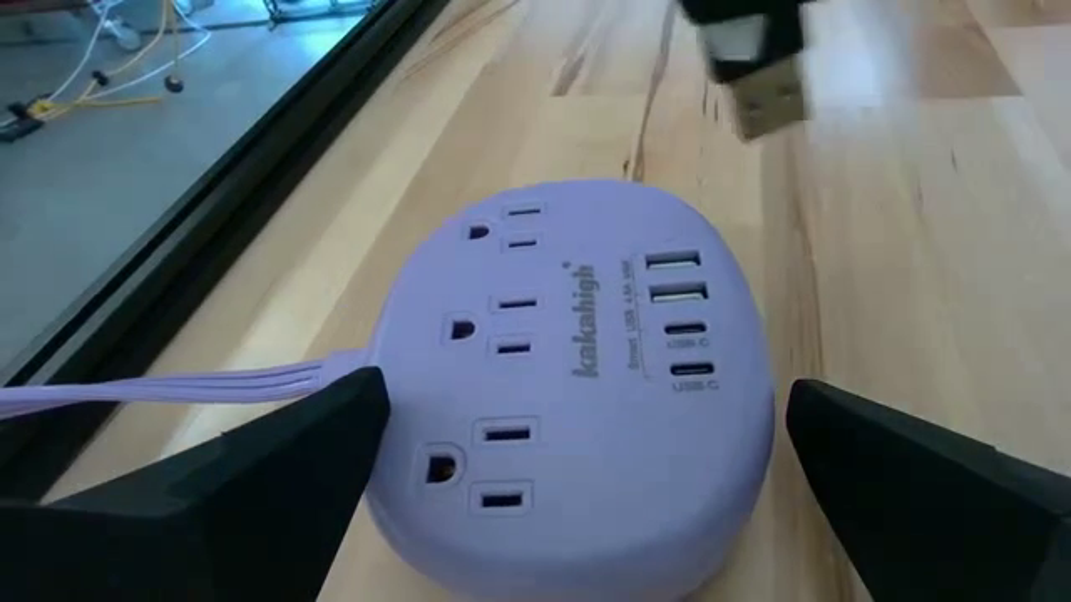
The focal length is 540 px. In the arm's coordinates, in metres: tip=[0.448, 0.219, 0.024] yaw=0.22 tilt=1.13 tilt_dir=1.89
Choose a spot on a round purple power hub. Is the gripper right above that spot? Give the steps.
Round purple power hub: pixel (569, 368)
Where the gripper would land: (592, 412)
Gap right in the picture ~ -0.005 m
Gap up in the picture ~ 0.010 m
Picture right, in the arm's axes = (cos(yaw), sin(yaw)) = (cos(0.22), sin(0.22)) = (0.976, 0.218)
Picture up, in the arm's axes = (-sin(yaw), cos(yaw)) = (-0.218, 0.976)
Move = gap right * picture right + gap up * picture up = -0.005 * (0.976, 0.218) + 0.010 * (-0.218, 0.976) = (-0.007, 0.009) m
Target = tip + move = (0.448, 0.219) + (-0.007, 0.009) = (0.441, 0.228) m
Distance to move = sqrt((-0.007)**2 + 0.009**2) = 0.011 m
Lined up (within 0.02 m)? 0.011 < 0.02, so yes
